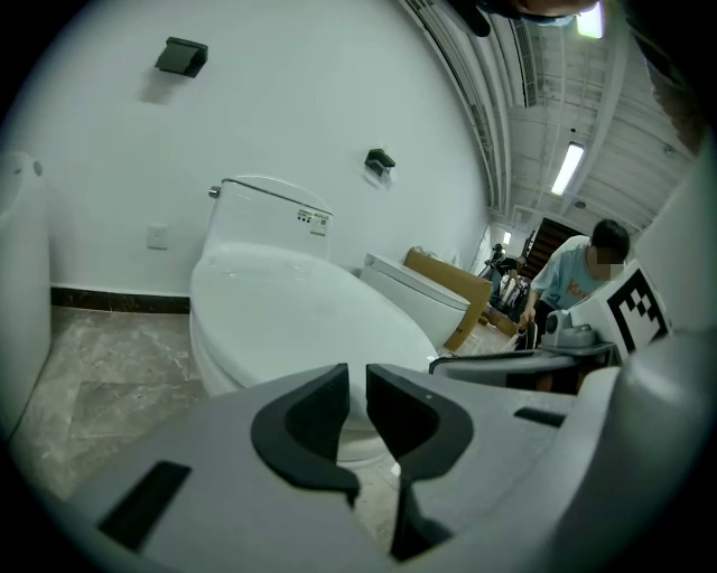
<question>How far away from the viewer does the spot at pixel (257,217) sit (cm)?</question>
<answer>42.6</answer>
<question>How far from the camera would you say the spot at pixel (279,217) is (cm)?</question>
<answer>46.9</answer>
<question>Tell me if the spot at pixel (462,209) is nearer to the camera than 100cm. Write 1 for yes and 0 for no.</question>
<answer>0</answer>
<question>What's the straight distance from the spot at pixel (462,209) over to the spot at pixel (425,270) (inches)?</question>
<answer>62.1</answer>
